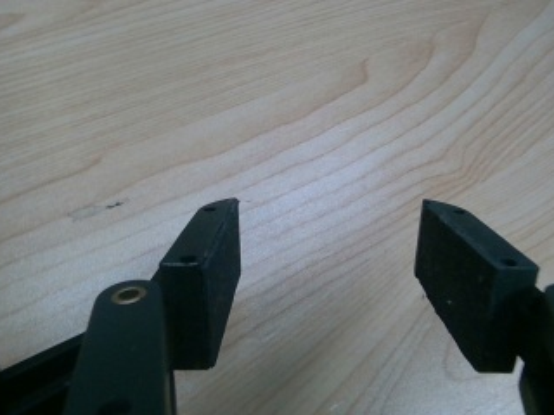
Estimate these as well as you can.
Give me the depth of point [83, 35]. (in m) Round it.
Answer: 0.17m
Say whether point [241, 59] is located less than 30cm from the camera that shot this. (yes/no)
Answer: yes
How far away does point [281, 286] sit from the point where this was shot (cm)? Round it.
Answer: 12cm
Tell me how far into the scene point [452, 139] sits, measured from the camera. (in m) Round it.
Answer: 0.17m
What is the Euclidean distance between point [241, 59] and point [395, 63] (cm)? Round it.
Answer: 8cm
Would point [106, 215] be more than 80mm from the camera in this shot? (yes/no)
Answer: yes
